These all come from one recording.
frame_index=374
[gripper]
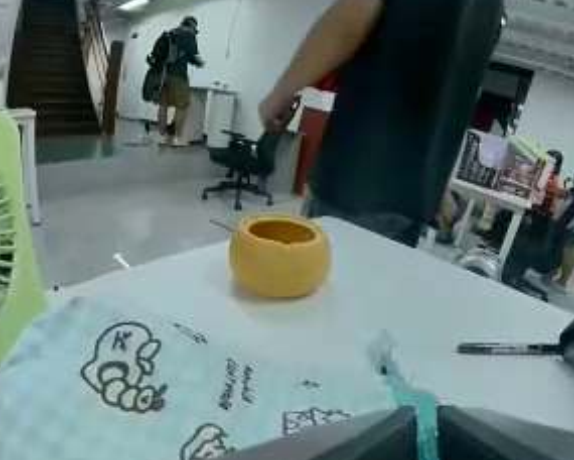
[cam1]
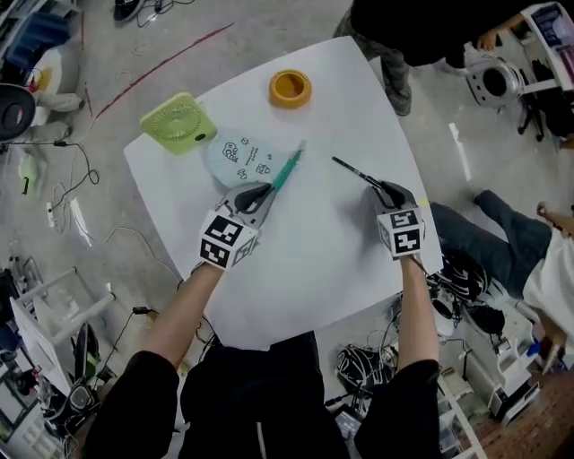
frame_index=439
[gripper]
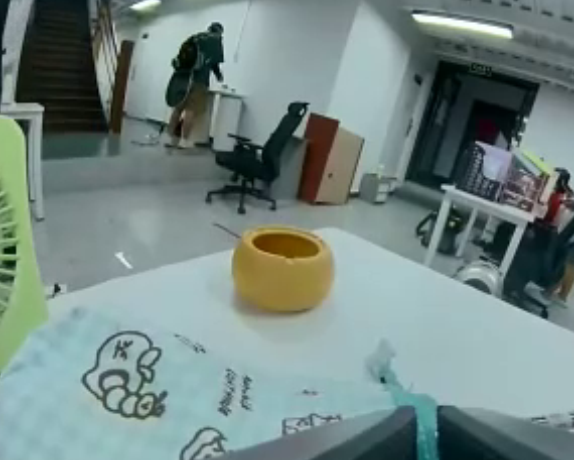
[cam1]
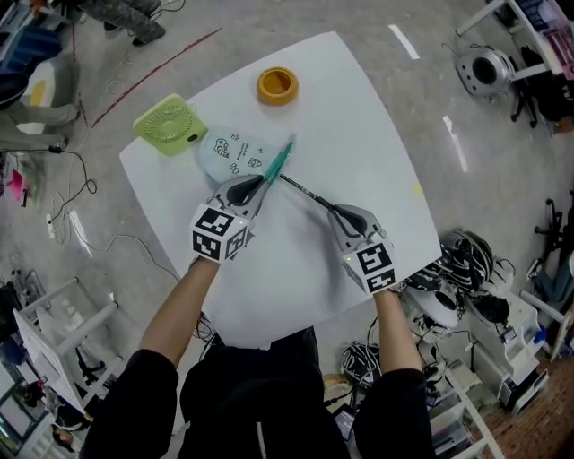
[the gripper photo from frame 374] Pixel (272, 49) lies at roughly 374.0 centimeters from the camera.
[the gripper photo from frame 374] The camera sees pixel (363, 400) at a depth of 17.4 centimeters.
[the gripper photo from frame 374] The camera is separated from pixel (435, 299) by 30.6 centimeters.
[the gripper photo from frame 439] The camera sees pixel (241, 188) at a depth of 320.9 centimeters.
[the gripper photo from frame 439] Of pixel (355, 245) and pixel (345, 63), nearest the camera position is pixel (355, 245).
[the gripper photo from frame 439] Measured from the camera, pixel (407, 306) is 32.0 centimeters away.
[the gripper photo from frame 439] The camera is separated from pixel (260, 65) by 402.4 centimeters.
